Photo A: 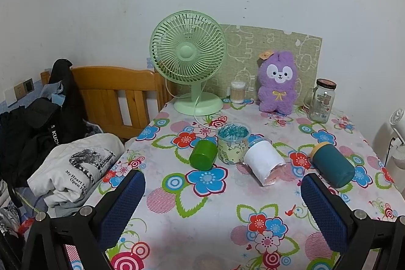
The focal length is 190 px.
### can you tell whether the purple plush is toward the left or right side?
right

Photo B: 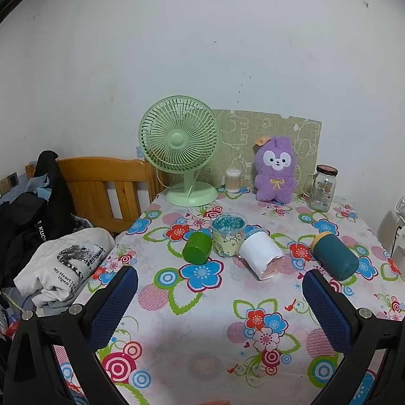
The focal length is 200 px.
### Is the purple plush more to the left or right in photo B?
right

